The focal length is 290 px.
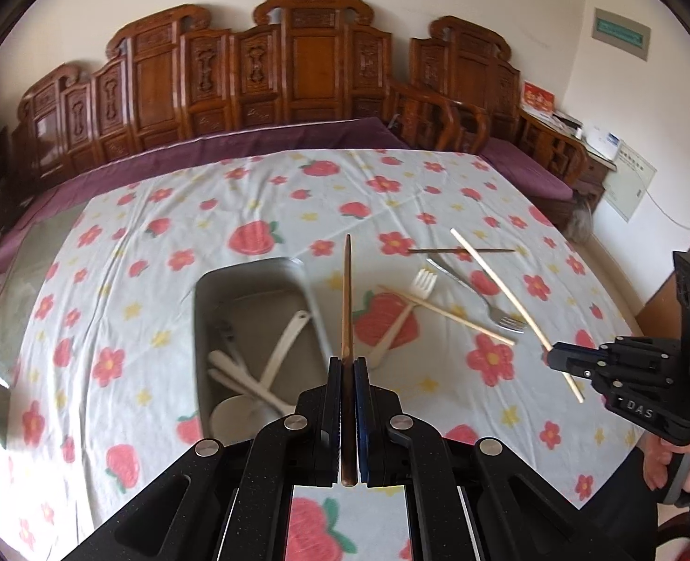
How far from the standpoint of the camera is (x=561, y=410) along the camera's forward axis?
25.3 cm

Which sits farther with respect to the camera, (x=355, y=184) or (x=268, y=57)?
(x=268, y=57)

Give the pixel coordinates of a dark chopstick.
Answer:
[347, 300]

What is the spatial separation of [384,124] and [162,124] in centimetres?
100.5

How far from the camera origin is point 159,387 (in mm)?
248

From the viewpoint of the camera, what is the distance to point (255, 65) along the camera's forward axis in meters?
0.922

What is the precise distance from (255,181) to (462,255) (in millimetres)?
407

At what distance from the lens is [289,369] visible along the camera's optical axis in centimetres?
28.1

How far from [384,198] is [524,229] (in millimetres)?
297

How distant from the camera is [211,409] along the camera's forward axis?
0.720ft

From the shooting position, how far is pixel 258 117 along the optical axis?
41.99 inches

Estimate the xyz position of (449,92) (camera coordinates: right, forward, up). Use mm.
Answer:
(520, 1149, 957)

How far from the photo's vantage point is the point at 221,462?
0.197ft

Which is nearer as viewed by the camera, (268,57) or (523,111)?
(268,57)

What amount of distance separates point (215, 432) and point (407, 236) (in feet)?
1.223

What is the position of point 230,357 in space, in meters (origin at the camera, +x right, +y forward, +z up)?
(-0.121, 0.277, -0.080)

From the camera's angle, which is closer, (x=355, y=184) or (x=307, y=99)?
(x=355, y=184)

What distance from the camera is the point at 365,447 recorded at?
7.1 cm
